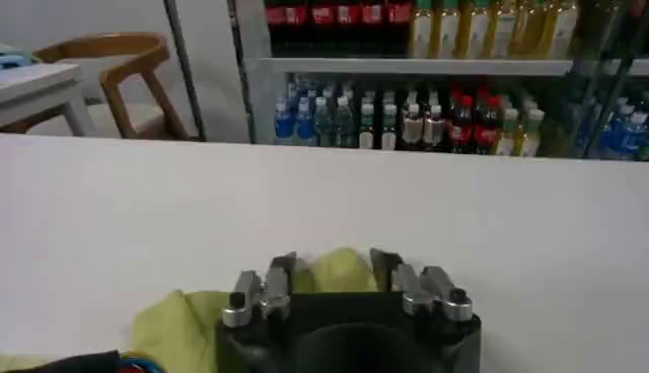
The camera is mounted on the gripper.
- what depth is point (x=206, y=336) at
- 0.179 meters
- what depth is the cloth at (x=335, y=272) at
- 0.214 meters
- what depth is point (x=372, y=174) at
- 0.313 meters
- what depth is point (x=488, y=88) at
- 1.067 meters
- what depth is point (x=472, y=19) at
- 0.887 meters
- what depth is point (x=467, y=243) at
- 0.234 meters
